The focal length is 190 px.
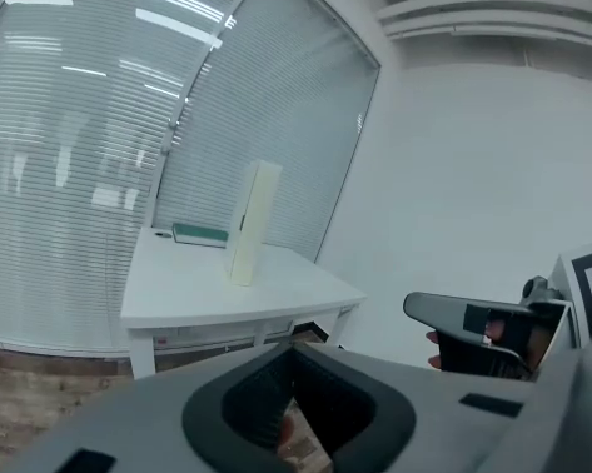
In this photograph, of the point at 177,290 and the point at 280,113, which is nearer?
the point at 177,290

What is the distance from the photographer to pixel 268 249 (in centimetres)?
100.1

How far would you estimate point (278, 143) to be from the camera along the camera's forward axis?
970 millimetres

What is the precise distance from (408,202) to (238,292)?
3.594 ft

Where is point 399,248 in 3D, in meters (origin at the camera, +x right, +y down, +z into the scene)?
(0.633, 0.066, 1.068)

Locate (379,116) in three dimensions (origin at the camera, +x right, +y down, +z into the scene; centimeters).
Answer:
(61.5, -89.1, 122.2)

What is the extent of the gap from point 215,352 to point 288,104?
5.119 feet

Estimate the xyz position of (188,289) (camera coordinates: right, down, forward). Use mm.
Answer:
(-241, 116, 377)

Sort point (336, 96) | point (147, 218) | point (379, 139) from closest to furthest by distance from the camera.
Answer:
1. point (147, 218)
2. point (336, 96)
3. point (379, 139)

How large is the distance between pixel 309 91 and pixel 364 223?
0.887 metres

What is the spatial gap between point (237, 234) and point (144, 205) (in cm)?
53.8

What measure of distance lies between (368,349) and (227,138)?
1478mm

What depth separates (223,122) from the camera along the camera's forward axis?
30.49 inches

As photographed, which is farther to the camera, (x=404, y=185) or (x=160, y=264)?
(x=404, y=185)

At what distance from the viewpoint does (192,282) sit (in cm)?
41.3

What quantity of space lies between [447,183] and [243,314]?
123.7 centimetres

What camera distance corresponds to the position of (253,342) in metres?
1.236

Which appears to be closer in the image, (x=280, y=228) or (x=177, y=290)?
(x=177, y=290)

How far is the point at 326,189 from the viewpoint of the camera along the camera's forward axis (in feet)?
4.166

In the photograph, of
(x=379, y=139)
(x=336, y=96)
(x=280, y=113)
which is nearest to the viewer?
(x=280, y=113)

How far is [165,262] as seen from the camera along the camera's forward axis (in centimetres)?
46.3

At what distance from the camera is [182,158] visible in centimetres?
72.3

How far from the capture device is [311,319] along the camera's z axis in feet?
5.325
